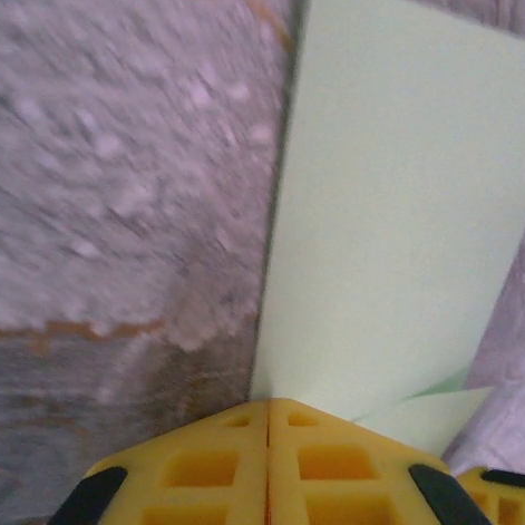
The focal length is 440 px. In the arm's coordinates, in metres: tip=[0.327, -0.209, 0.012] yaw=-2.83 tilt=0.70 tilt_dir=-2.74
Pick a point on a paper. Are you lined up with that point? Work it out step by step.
Paper: pixel (429, 117)
Spot straight below the gripper: (262, 420)
Gap right in the picture ≈ 0.042 m
Gap up in the picture ≈ 0.060 m
Picture right, in the arm's axes = (cos(yaw), sin(yaw)) = (cos(-2.83), sin(-2.83)) = (-0.952, -0.307)
Picture up, in the arm's axes = (-sin(yaw), cos(yaw)) = (0.307, -0.952)
Move = gap right * picture right + gap up * picture up = 0.042 * (-0.952, -0.307) + 0.060 * (0.307, -0.952) = (-0.022, -0.070) m
Target = tip + move = (0.327, -0.209) + (-0.022, -0.070) = (0.305, -0.279) m
Length of the move = sqrt((-0.022)^2 + (-0.070)^2) = 0.073 m
Lined up (within 0.02 m)? 0.073 >= 0.02, so no
